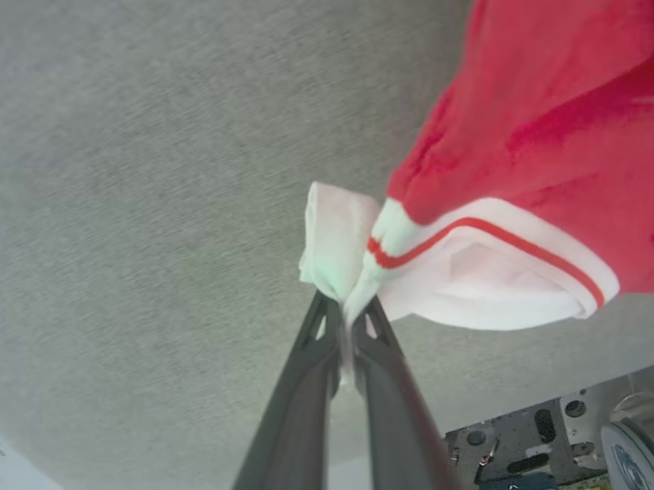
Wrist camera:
Operator: How far is it from the point at (416, 70) over to the point at (189, 408) (mm)?
Robot: About 220 mm apart.
Operator: Measure how much further back the point at (187, 305) is relative to the point at (316, 116). Report lengths in mm.
Robot: 43 mm more distance.
Operator: Camera-to-point at (37, 256) range (mm)?
Robot: 193 mm from the camera.
Operator: How far off is the point at (134, 366) from whoever took this picture (mm)?
Robot: About 209 mm from the camera.
Operator: How far off is the point at (316, 116) from the point at (37, 256) (mm)?
Robot: They're about 167 mm apart.
Operator: From where this photo was taken, how far away is the point at (416, 70) (mm)?
Robot: Looks like 134 mm.
Operator: Looking at this photo, what's the depth of the point at (61, 225) (mm)?
Robot: Around 183 mm.
